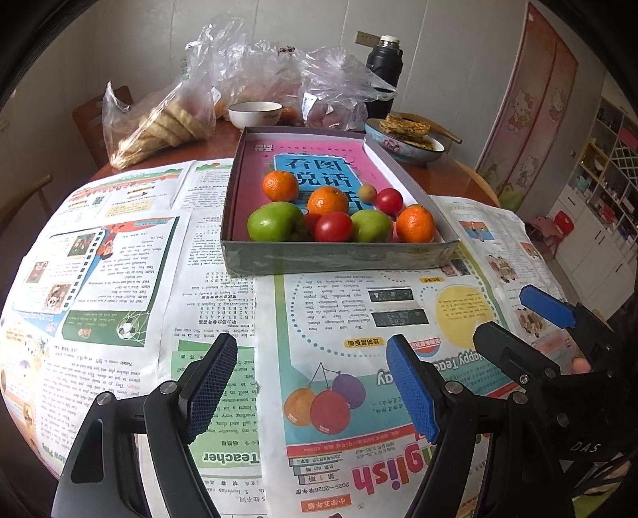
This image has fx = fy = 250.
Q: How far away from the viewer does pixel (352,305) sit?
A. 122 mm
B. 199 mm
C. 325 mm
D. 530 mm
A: B
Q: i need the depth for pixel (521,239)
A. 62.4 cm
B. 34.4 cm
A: B
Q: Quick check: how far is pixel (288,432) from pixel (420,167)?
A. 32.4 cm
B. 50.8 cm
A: B
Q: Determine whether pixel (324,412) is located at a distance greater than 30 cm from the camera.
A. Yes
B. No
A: B
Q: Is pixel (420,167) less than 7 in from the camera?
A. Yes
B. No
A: B
